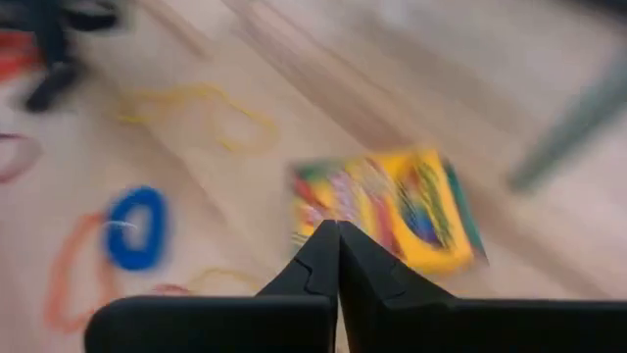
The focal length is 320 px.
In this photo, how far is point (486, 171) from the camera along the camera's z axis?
22.9cm

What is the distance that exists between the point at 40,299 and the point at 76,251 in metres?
0.033

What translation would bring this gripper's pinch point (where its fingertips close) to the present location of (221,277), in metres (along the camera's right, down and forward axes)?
(-0.067, 0.044, 0.090)

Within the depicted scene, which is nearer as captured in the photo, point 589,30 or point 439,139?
point 439,139

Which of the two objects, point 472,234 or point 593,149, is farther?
point 593,149

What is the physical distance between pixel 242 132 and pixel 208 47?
10.6 cm

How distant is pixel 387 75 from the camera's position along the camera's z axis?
10.72 inches

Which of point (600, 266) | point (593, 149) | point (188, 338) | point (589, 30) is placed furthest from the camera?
point (589, 30)

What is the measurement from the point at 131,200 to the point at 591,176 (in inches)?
12.92

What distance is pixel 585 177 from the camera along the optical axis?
22.4 cm

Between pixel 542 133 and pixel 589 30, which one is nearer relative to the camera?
pixel 542 133

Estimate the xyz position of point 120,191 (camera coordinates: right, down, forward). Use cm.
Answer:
(-13.8, 1.0, 22.9)

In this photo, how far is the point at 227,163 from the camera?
0.779 feet

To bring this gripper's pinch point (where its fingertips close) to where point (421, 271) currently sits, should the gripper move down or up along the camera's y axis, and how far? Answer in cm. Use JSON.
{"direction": "down", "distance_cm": 3.9}

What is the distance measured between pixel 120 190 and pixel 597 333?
0.259 m

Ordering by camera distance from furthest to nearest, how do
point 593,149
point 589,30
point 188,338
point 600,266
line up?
point 589,30 > point 593,149 > point 600,266 > point 188,338

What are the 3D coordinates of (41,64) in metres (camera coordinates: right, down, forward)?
(-0.235, -0.100, 0.274)

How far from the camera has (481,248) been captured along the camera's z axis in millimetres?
203

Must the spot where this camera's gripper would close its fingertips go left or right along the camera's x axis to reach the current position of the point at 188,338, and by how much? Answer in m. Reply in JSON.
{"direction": "left", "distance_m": 0.025}

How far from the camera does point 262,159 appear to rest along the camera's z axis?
238 millimetres

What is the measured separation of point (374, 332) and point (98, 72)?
1.072 feet

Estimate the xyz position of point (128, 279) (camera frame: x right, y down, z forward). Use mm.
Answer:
(-116, 64, 200)

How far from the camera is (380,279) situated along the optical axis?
0.217 ft

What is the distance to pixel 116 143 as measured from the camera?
24.8cm

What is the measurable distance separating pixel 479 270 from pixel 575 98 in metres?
0.175

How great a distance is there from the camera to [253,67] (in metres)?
0.281

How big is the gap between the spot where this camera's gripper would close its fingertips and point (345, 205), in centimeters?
11.1
